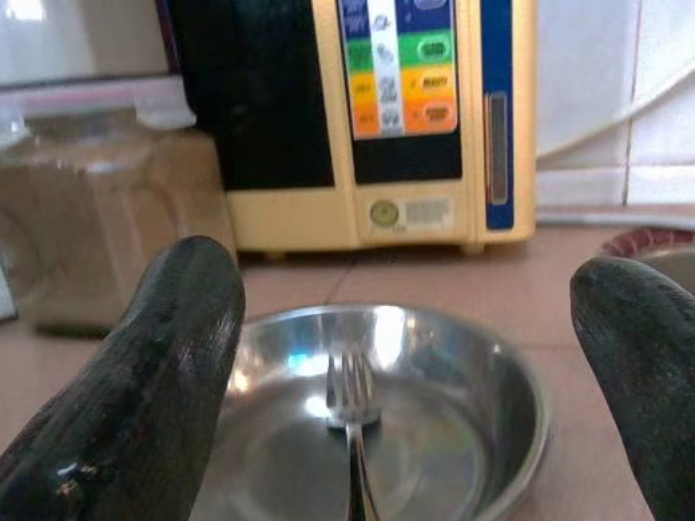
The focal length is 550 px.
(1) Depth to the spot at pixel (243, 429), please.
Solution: 0.240 meters
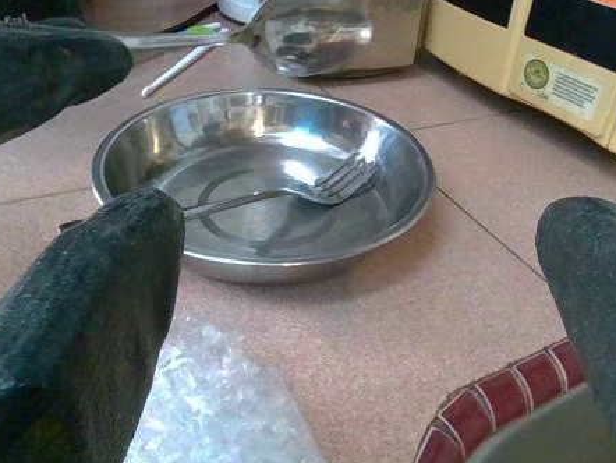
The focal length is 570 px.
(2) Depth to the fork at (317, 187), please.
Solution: 0.314 meters
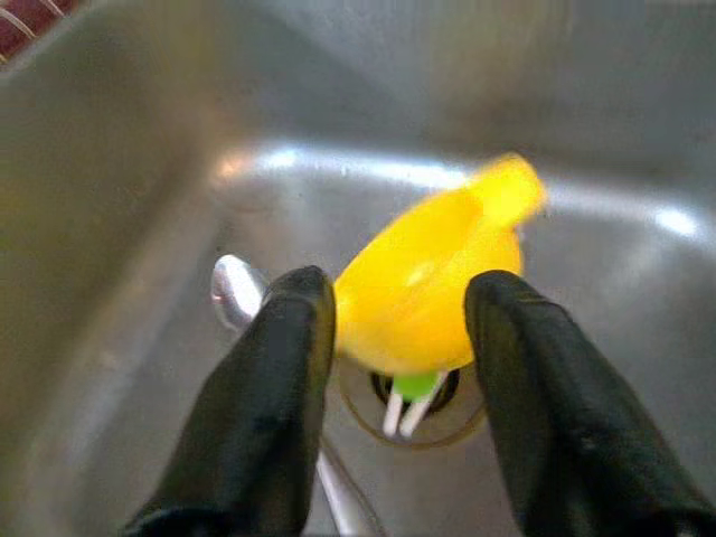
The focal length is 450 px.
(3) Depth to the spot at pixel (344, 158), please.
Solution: 0.319 meters
